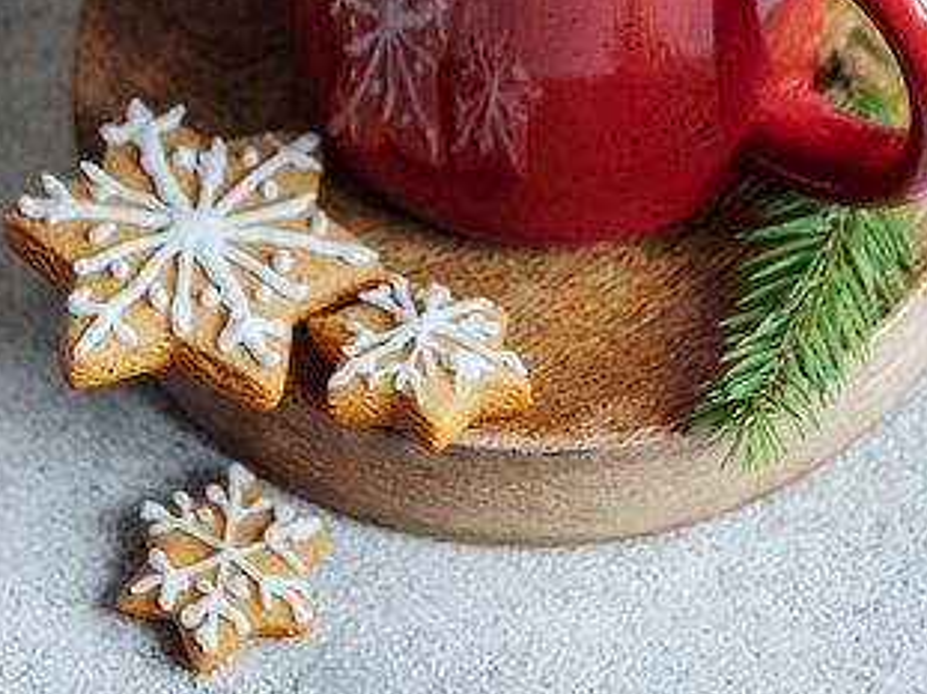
The object referred to as the small snowflake cookie at [189, 254] is roughly 5.1 cm long.
Looking through the camera, the round wooden coaster is about 48.7 cm away.
distance from the green fir sprig at [806, 296] to the round wooden coaster at [558, 302] is roughly 3.4 cm
The small snowflake cookie at [189, 254] lies at roughly 48.1 cm from the camera.
